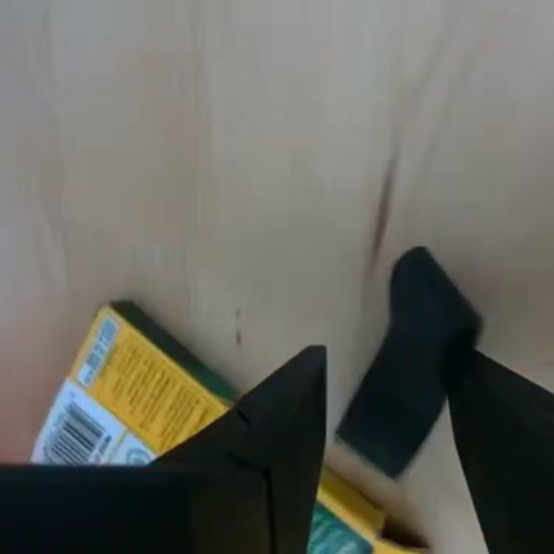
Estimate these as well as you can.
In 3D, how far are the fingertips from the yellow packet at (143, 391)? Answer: 7.3 centimetres.
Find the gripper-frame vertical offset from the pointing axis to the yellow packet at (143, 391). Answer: Down: 2.1 centimetres.
